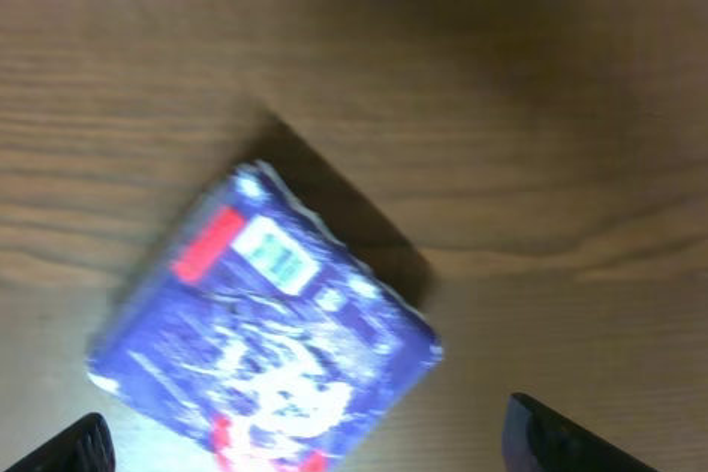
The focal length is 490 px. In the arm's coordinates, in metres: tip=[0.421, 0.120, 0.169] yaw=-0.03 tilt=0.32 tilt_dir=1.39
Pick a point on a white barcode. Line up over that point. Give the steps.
White barcode: at (262, 244)
Spot straight below the gripper: (281, 317)
Offset right in the picture ~ -0.008 m
Offset up in the picture ~ 0.033 m
Picture right, in the arm's axes = (cos(yaw), sin(yaw)) = (cos(-0.03), sin(-0.03)) = (1.000, -0.030)
Picture up, in the arm's axes = (-sin(yaw), cos(yaw)) = (0.030, 1.000)
Move = offset right * picture right + offset up * picture up = -0.008 * (1.000, -0.030) + 0.033 * (0.030, 1.000) = (-0.007, 0.033) m
Target = tip + move = (0.421, 0.120) + (-0.007, 0.033) = (0.414, 0.153) m
Distance to move = sqrt((-0.007)**2 + 0.033**2) = 0.034 m
Lined up before moving (within 0.02 m)? 0.034 >= 0.02, so no
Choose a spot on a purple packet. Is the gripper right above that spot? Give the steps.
Purple packet: at (262, 346)
Spot straight below the gripper: (281, 317)
Offset right in the picture ~ -0.009 m
Offset up in the picture ~ -0.013 m
Picture right, in the arm's axes = (cos(yaw), sin(yaw)) = (cos(-0.03), sin(-0.03)) = (1.000, -0.030)
Picture up, in the arm's axes = (-sin(yaw), cos(yaw)) = (0.030, 1.000)
Move = offset right * picture right + offset up * picture up = -0.009 * (1.000, -0.030) + (-0.013) * (0.030, 1.000) = (-0.009, -0.013) m
Target = tip + move = (0.421, 0.120) + (-0.009, -0.013) = (0.412, 0.107) m
Distance to move = sqrt((-0.009)**2 + (-0.013)**2) = 0.016 m
Lined up (within 0.02 m)? 0.016 < 0.02, so yes
